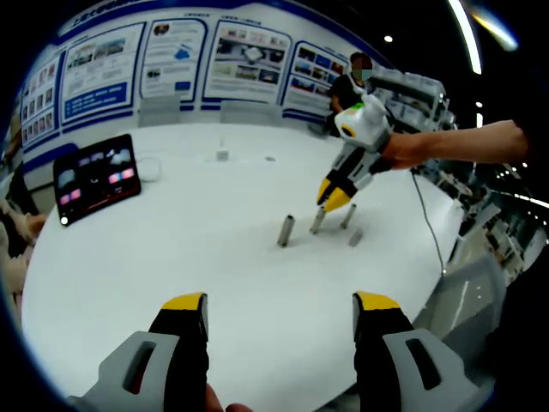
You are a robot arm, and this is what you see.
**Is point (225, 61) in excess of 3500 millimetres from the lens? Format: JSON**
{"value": false}

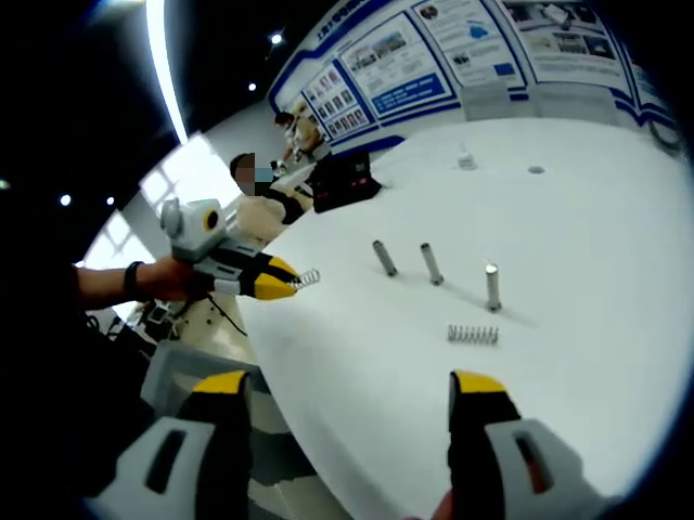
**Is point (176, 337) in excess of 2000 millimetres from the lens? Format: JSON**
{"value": true}

